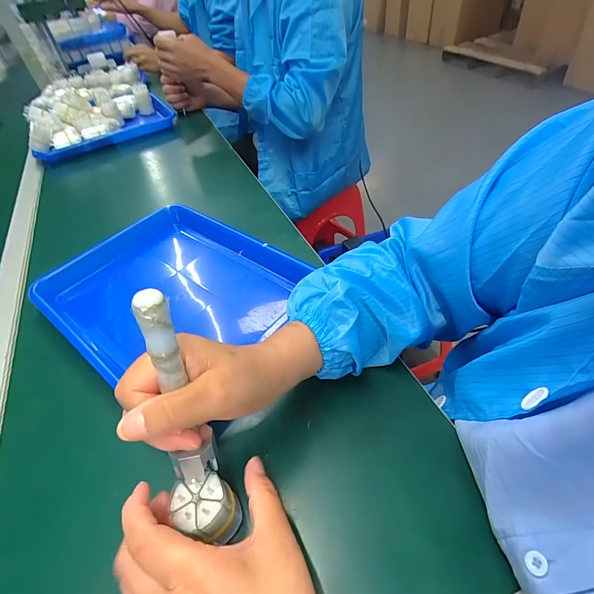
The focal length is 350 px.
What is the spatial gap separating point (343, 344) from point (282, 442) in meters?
0.11

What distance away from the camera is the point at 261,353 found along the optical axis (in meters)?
0.26

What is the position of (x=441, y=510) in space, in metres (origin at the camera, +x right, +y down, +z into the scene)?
(0.114, 0.168, 0.278)

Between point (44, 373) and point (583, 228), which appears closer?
point (583, 228)

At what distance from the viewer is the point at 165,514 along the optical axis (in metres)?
0.23

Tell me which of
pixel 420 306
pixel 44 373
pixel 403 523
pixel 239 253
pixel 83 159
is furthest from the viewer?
pixel 83 159

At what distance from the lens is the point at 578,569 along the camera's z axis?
0.635ft

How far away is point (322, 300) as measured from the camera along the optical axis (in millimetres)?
313

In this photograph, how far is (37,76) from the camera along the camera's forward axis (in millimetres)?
1217

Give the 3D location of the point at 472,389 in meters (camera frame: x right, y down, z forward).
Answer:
(0.146, 0.077, 0.293)

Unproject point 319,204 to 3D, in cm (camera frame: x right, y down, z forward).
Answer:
(6.8, -27.4, 104.2)

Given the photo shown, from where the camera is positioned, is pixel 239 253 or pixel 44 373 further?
pixel 239 253

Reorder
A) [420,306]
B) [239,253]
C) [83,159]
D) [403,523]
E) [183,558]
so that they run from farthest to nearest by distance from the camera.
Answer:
[83,159]
[239,253]
[420,306]
[403,523]
[183,558]

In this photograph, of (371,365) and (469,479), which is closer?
(469,479)

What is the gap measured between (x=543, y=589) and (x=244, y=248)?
0.43 m

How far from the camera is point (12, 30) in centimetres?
111.9

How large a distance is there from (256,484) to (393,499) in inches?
4.88

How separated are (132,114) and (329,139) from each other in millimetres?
543

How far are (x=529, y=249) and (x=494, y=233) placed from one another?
0.106ft

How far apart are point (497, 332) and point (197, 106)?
0.96 metres

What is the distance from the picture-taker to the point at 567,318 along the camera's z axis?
0.21 metres

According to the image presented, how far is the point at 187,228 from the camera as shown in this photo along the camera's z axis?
0.56 meters

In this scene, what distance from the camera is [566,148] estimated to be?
0.734 ft
